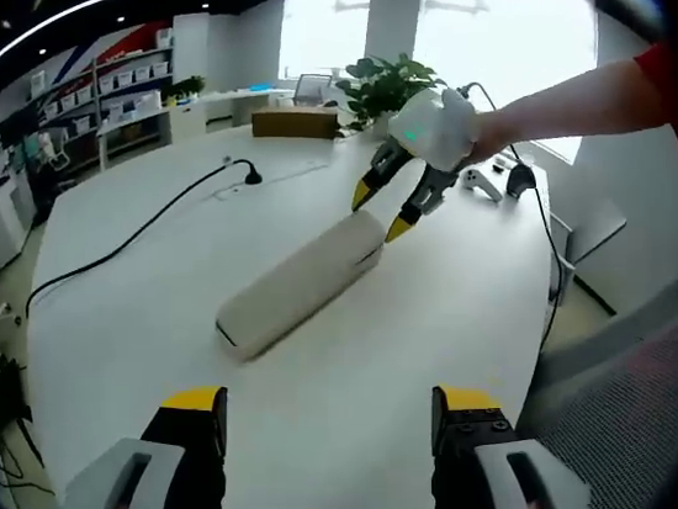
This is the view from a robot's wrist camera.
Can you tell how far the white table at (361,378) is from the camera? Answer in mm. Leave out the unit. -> 228
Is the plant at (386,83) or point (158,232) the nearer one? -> point (158,232)
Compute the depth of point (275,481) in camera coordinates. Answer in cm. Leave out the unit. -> 14
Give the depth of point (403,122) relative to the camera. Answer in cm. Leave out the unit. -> 20
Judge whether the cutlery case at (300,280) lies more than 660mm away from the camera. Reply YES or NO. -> NO
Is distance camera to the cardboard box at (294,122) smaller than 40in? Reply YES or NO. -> YES
